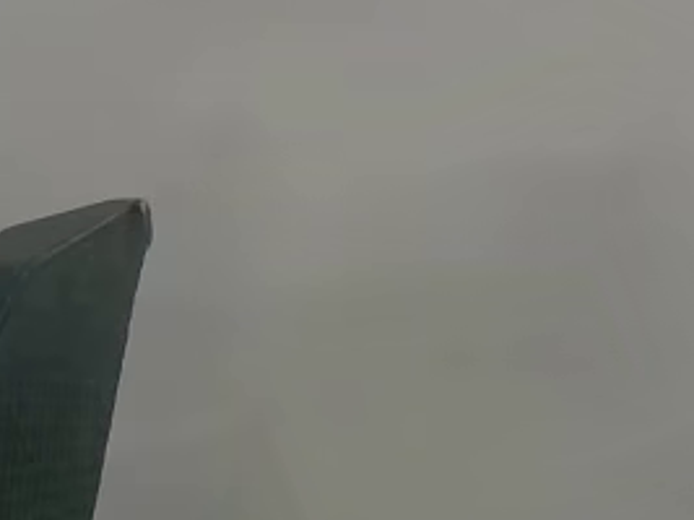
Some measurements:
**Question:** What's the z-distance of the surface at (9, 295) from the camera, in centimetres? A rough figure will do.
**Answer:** About 7 cm

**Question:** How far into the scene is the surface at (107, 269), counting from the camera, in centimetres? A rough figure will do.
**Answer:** About 9 cm

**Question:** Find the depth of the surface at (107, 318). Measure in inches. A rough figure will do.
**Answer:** About 4 in

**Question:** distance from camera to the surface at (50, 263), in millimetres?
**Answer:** About 78 mm

